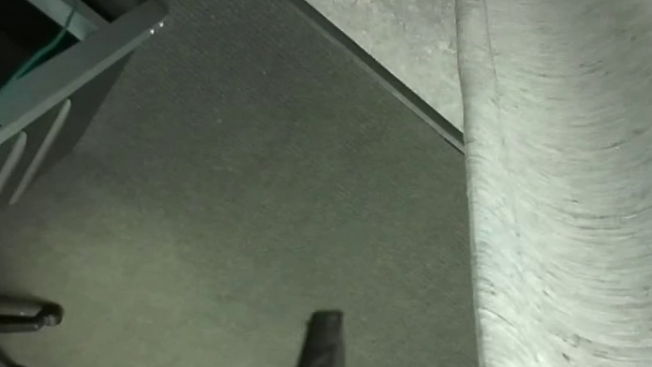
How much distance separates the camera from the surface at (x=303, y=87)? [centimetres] ~162.3 centimetres
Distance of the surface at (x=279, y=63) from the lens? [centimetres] ~160.8 centimetres
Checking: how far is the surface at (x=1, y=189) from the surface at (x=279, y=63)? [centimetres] ~62.9 centimetres
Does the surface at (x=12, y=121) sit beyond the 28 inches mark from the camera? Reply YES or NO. YES
